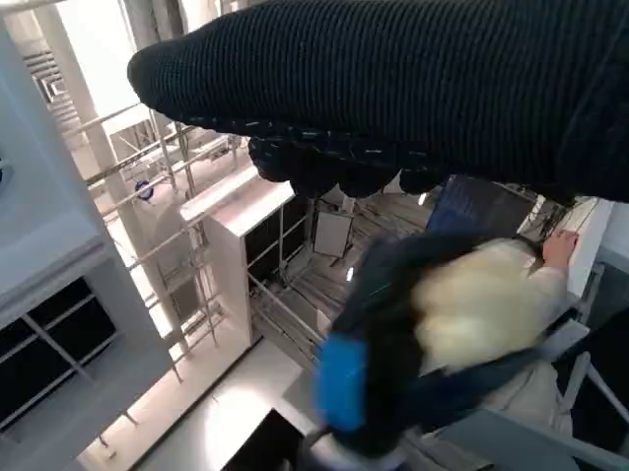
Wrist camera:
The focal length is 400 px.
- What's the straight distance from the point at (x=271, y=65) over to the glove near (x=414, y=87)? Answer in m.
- My estimate is 0.023m.
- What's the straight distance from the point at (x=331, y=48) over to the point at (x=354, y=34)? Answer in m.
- My estimate is 0.004m.
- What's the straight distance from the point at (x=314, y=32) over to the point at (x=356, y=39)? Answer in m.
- My estimate is 0.007m.
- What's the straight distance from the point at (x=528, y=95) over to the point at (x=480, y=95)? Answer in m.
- My estimate is 0.006m.
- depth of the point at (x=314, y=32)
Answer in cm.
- Around 6.0cm.
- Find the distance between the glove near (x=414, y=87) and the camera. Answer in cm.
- About 5.6cm from the camera.
